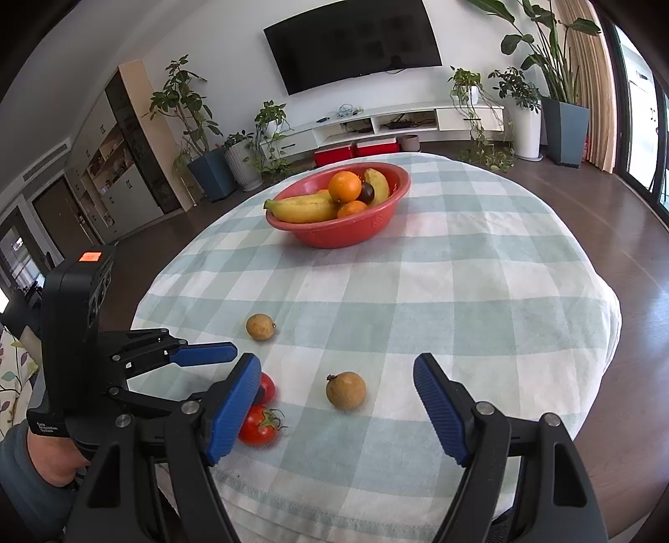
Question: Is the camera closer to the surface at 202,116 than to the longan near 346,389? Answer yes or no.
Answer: no

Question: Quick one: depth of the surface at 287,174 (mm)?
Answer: The surface at 287,174 sits about 2020 millimeters away.

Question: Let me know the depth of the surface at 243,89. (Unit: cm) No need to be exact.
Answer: Around 177 centimeters.

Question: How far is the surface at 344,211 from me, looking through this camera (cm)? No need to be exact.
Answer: Depth: 27 centimeters.

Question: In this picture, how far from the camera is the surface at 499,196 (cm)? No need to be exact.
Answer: Somewhere near 31 centimeters.

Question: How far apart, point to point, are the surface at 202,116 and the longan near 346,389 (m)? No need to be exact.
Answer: Close to 2.90 meters.

